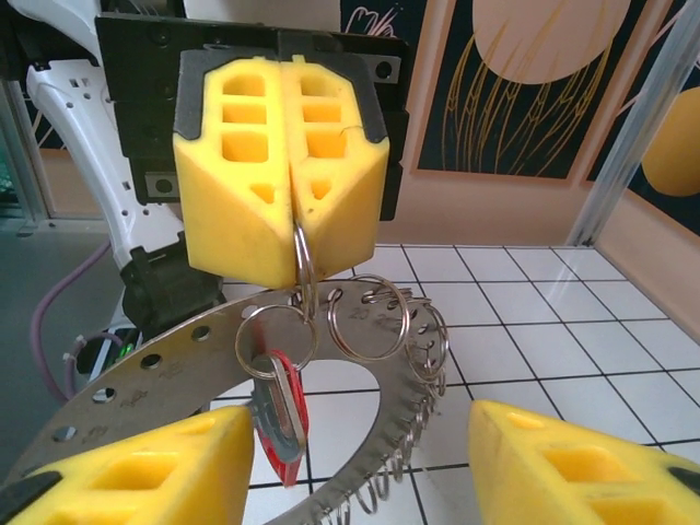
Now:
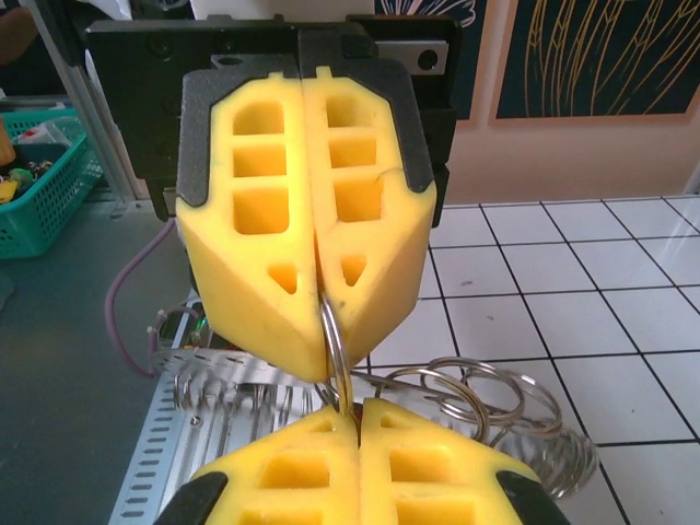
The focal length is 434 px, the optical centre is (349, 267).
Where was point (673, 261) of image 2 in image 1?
[559, 301]
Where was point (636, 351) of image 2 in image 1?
[533, 377]
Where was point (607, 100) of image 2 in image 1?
[508, 161]
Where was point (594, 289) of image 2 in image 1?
[499, 324]
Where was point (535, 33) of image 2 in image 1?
[452, 100]
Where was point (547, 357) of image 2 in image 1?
[462, 383]
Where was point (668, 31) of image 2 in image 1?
[553, 112]
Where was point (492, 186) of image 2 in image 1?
[412, 229]
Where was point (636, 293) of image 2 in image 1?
[532, 328]
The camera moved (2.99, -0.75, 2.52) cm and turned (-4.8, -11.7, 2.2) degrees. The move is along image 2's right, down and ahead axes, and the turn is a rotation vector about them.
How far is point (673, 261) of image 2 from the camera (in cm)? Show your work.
Match in image 1: (559, 301)
Lens distortion: small
With the camera's turn undone = (559, 301) rotated by (4.8, 11.7, -2.2) degrees = (682, 256)
Shift in x = 682 - 673 = 9 px, too small to triangulate
Depth: about 58.4 cm
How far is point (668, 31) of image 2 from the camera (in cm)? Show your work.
Match in image 1: (553, 112)
Lens distortion: small
With the camera's turn undone = (553, 112) rotated by (4.8, 11.7, -2.2) degrees = (677, 34)
Shift in x = 677 - 668 = 9 px, too small to triangulate
Depth: about 61.1 cm
